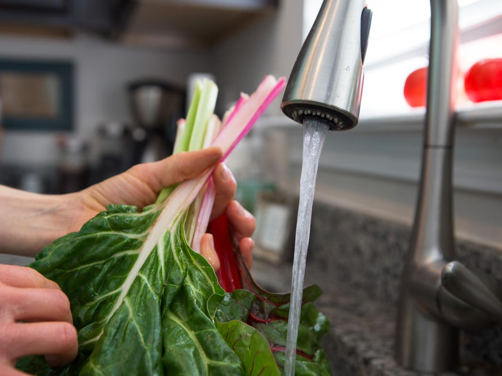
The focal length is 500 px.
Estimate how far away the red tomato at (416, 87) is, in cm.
83.4
